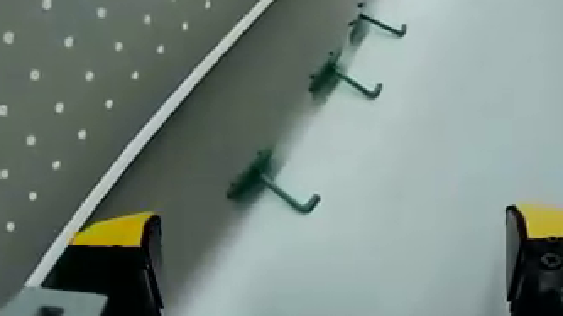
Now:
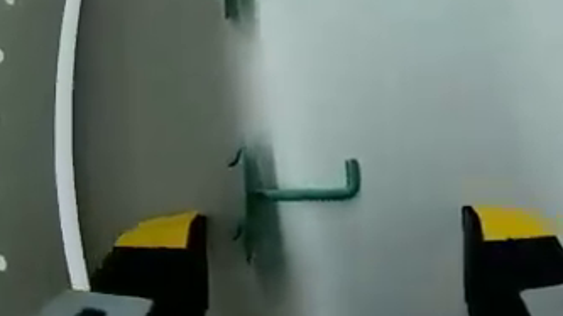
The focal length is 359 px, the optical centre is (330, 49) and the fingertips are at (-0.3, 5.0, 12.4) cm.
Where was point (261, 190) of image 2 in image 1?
[263, 175]
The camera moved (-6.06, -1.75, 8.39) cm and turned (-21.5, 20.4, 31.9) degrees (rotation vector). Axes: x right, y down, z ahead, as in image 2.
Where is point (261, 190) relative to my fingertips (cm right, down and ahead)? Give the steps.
Same point in image 1: (263, 175)
Lens distortion: small
Without the rotation = (263, 175) rotated by (21.5, -20.4, -31.9) degrees = (178, 99)
Parallax in y = 99 - 190 = -91 px
Pixels from centre = 99 - 49 = 50 px
Depth = (focal length × move down - pixels from centre × move ahead) / parallax = (359 × (-1.75) - 50 × 8.39) / (-91) = (-628.25 - 419.5) / (-91) = -1047.75 / (-91) = 11.5 cm
Right of the camera ≈ -2.4 cm
Down from the camera ≈ 4.9 cm
From the fingertips = (right, down, depth) - fingertips = (-2.4, 4.9, 11.5) - (-0.3, 5.0, 12.4) = (-2.1, -0.1, -0.9) cm
Between the fingers? maybe
